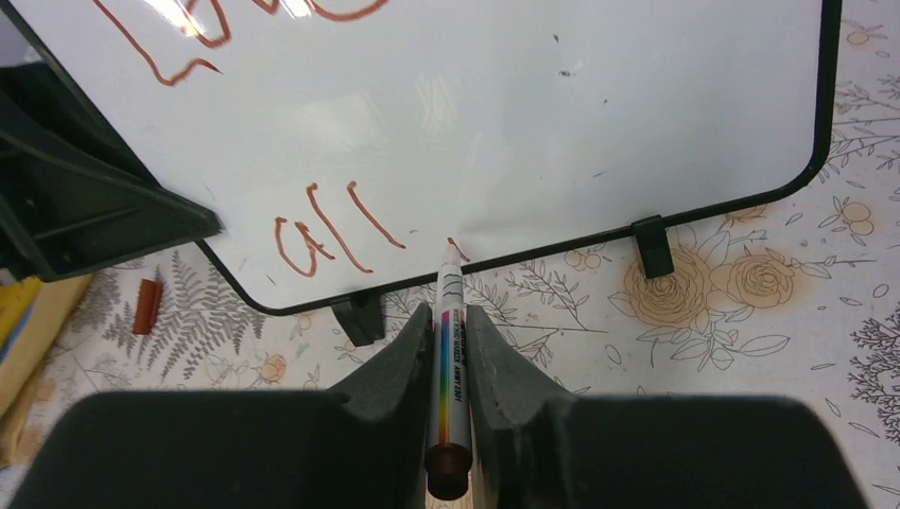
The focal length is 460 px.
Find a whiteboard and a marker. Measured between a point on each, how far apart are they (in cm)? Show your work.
Whiteboard: at (382, 127), depth: about 19.8 cm
Marker: at (448, 453), depth: about 9.1 cm
Offset across the image: about 10.0 cm
Depth offset = 19.8 - 9.1 = 10.7 cm
Distance = sqrt(offset across the image^2 + depth offset^2) = sqrt(10.0^2 + 10.7^2) = 14.6 cm
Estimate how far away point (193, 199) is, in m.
0.23
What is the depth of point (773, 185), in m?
0.19
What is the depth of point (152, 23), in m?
0.18
